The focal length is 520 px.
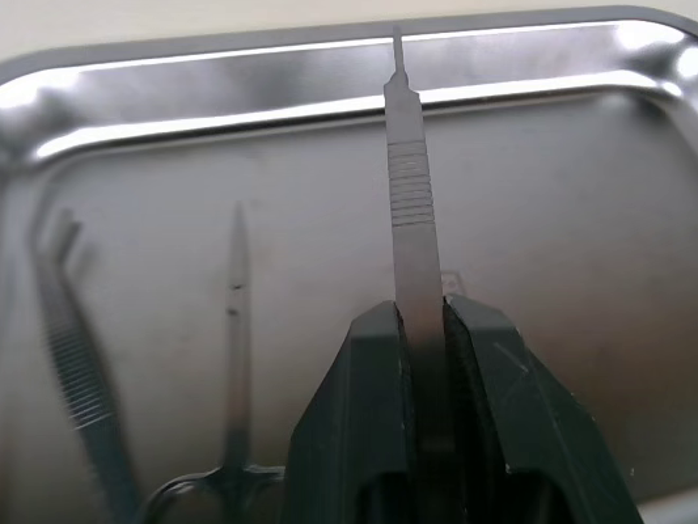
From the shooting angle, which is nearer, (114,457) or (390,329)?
(390,329)

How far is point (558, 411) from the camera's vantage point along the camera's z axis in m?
0.06

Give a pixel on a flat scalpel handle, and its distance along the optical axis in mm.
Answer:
(411, 198), 105 mm

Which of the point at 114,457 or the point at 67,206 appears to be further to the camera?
the point at 67,206

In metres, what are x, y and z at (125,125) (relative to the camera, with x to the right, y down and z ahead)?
(-0.085, -0.052, 0.199)

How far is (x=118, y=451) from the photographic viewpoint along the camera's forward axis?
5.47 inches

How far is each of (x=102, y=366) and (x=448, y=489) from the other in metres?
0.12

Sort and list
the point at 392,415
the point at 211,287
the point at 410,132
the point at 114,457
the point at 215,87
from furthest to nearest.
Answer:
the point at 215,87 → the point at 211,287 → the point at 114,457 → the point at 410,132 → the point at 392,415

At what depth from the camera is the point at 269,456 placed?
0.14m

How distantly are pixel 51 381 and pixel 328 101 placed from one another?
14.2 centimetres

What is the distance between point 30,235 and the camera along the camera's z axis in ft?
0.56

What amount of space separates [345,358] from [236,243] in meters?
0.12

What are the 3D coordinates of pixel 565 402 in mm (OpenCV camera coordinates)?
(27, 18, 64)

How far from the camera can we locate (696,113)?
8.85 inches

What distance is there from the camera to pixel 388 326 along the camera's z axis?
0.266 feet

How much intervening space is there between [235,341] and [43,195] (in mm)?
87

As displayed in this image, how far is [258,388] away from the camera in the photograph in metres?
0.15

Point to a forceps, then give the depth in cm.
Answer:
[77, 367], 15.0 cm

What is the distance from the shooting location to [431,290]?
0.09 meters
